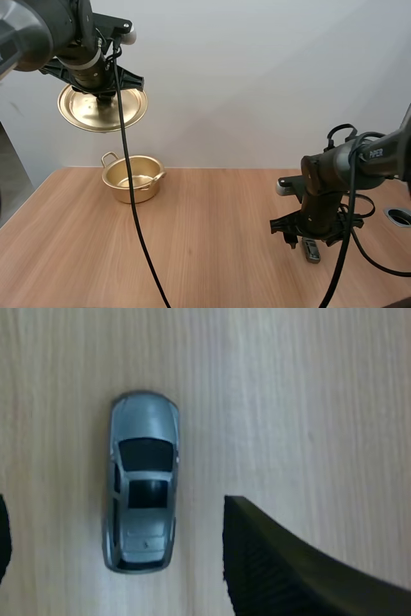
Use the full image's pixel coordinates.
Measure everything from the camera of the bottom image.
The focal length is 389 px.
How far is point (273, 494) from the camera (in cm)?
16.5
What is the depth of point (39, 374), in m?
0.15
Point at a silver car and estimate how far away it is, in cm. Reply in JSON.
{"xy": [142, 481], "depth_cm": 13.4}
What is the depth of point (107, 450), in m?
0.15
